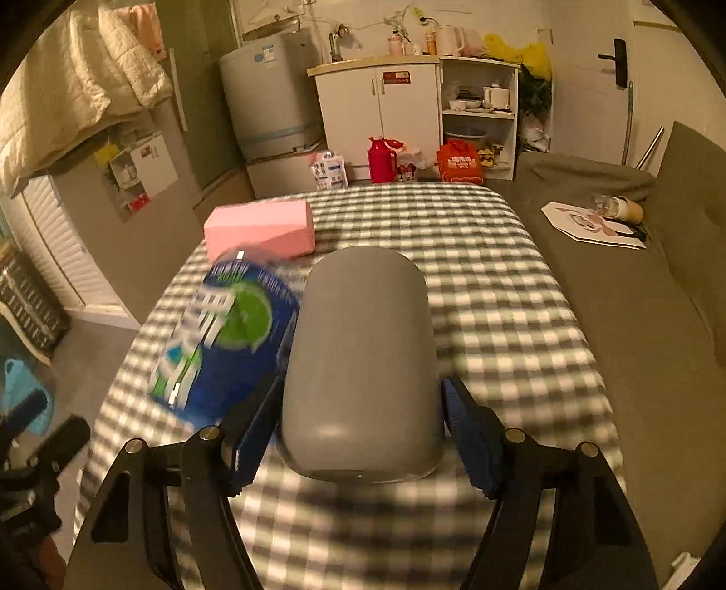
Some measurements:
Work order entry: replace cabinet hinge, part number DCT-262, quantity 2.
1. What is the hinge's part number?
The hinge's part number is DCT-262.
2. So how far away from us is the grey cup at pixel column 359, row 363 in this picture?
9.6 centimetres, roughly.
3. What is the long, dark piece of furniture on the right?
A sofa
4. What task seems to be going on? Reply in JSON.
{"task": "gripping a grey rounded object over a table"}
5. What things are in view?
A gripper, a grey rounded object, a blue-labelled item, a pink box, a checked tablecloth, a sofa, and white cabinets are in view.
